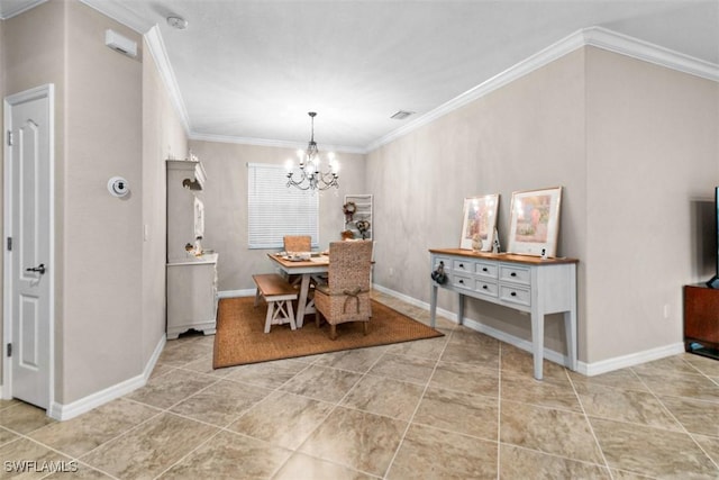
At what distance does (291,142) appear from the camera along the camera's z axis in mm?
6219

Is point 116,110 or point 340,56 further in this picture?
point 340,56

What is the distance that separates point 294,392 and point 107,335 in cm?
136

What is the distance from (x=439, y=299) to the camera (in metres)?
4.64

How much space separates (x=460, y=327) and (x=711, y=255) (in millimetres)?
2551

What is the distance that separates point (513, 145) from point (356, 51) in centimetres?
177

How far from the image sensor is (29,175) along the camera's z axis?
2.26 m

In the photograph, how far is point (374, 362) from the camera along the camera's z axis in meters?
3.08

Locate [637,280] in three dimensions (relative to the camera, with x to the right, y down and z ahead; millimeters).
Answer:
(2425, 353, 2982)

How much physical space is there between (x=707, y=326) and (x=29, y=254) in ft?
18.0

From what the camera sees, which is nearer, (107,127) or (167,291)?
(107,127)

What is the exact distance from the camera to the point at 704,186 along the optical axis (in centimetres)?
331

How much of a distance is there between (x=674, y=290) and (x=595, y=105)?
191 cm

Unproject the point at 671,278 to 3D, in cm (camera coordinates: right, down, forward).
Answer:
(288, 35, 316)

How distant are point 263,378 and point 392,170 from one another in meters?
4.06

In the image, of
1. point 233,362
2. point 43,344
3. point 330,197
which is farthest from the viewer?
point 330,197

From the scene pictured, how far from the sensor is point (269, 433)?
2.01 metres

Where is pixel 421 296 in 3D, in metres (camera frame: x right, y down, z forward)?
(0.92, 0.83, 5.05)

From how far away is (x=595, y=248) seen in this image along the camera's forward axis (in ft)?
9.18

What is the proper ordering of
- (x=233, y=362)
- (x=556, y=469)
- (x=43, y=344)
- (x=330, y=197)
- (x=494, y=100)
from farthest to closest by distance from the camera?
(x=330, y=197)
(x=494, y=100)
(x=233, y=362)
(x=43, y=344)
(x=556, y=469)

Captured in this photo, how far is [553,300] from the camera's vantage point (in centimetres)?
273

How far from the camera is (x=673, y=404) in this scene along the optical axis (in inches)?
91.3

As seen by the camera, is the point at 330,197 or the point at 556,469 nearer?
the point at 556,469
